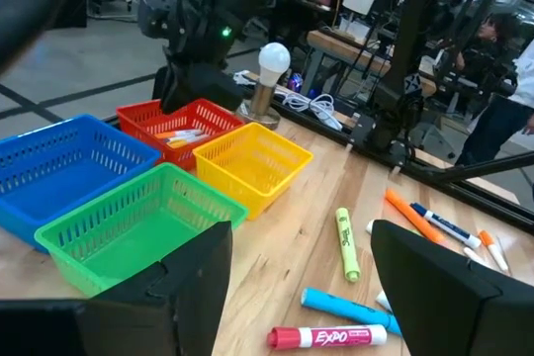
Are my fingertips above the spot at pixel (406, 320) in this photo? yep
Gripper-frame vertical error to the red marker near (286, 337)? down 6.7 inches
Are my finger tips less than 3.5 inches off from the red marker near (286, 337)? nope
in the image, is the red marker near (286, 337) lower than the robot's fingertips yep
